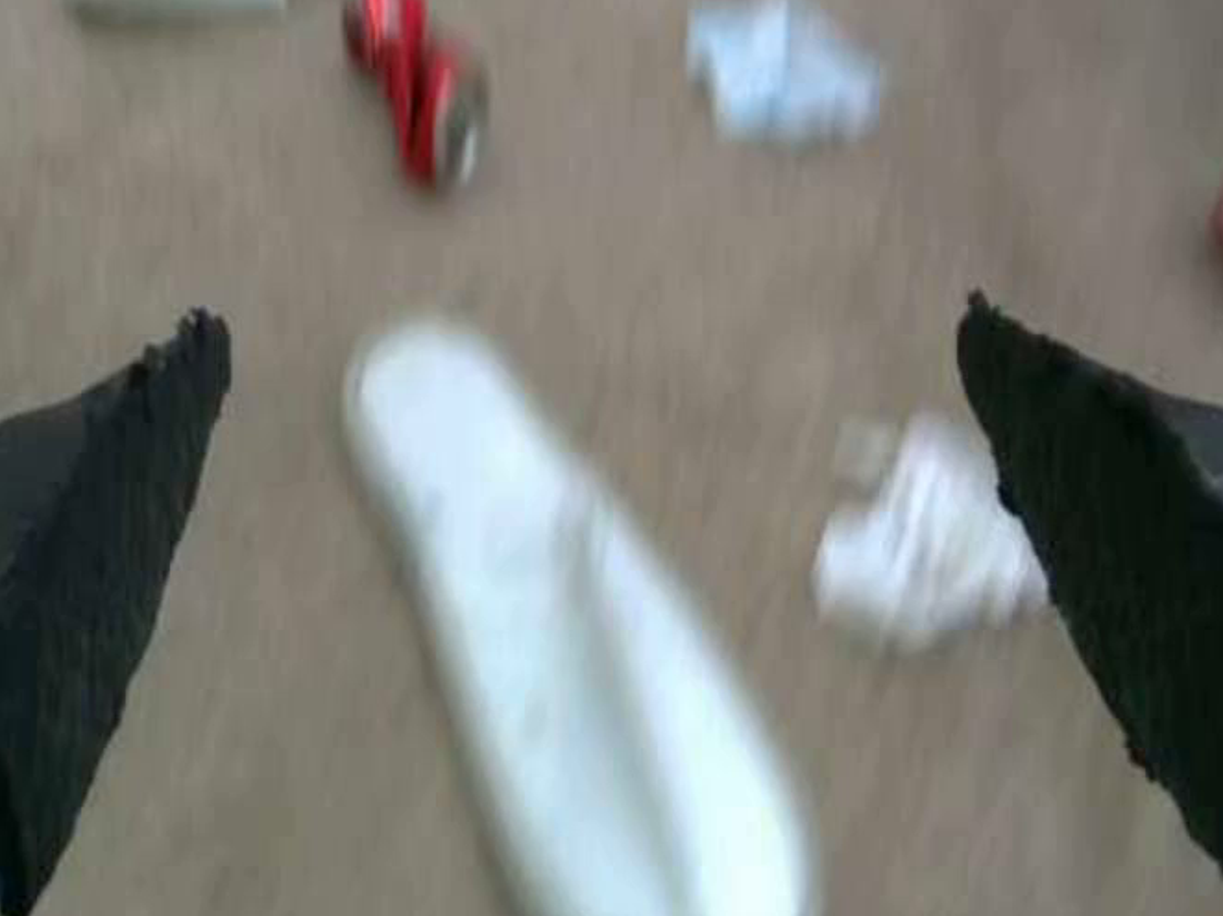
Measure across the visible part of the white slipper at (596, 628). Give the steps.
Real size: about 10.2 cm
Endpoints: (445, 684), (687, 596)
Size in the image = sqrt((687 - 445)^2 + (684 - 596)^2) = 258 px
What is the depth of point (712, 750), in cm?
32.5
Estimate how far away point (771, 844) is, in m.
0.311
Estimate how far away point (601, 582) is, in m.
0.352
